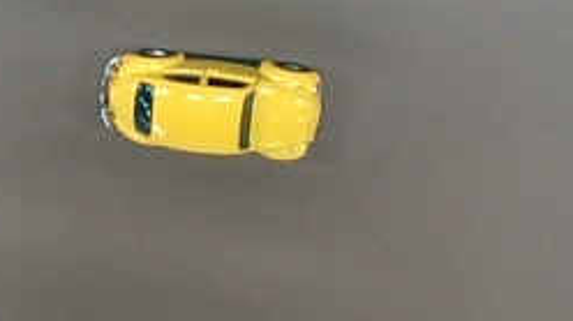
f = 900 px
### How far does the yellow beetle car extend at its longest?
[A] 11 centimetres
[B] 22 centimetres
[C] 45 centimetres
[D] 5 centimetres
A

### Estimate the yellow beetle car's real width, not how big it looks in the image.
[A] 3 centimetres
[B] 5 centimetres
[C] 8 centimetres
B

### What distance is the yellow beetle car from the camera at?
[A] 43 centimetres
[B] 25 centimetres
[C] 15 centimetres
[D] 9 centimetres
A

